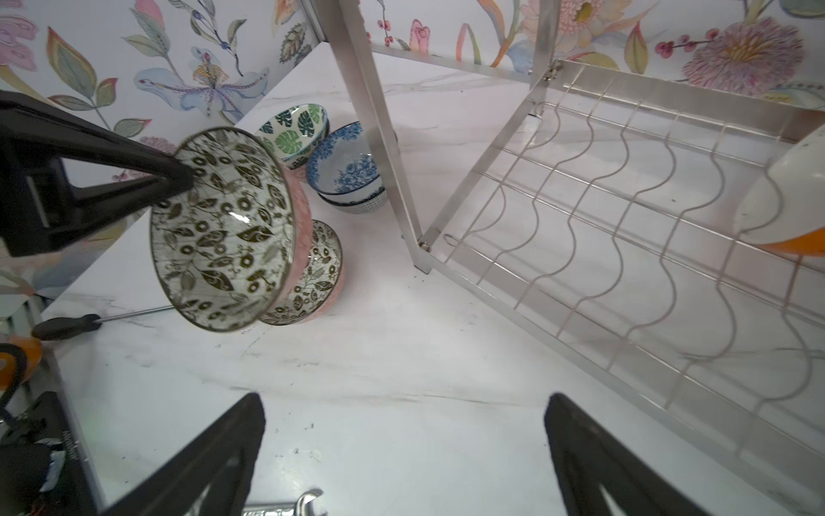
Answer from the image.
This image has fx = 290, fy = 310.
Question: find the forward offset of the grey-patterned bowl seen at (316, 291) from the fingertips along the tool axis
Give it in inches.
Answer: ~7.4 in

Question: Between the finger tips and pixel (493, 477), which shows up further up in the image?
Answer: the finger tips

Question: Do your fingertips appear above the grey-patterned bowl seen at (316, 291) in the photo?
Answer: no

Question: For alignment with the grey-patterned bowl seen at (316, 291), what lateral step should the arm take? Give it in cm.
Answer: left by 9.3 cm

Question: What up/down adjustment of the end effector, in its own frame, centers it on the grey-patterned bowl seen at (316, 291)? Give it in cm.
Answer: down by 8.5 cm

